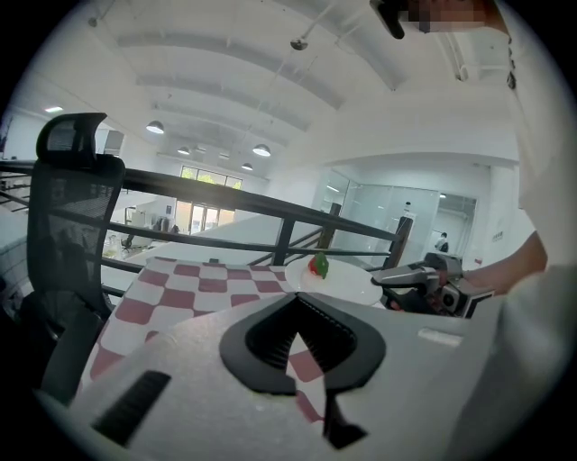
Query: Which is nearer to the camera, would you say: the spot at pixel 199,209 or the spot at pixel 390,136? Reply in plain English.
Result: the spot at pixel 390,136
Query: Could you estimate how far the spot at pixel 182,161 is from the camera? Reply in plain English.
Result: Roughly 4.54 meters from the viewpoint.
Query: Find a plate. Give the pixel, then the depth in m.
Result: 347,284, 0.20 meters
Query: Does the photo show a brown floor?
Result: no
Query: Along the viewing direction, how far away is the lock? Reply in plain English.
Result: This photo doesn't show any lock.
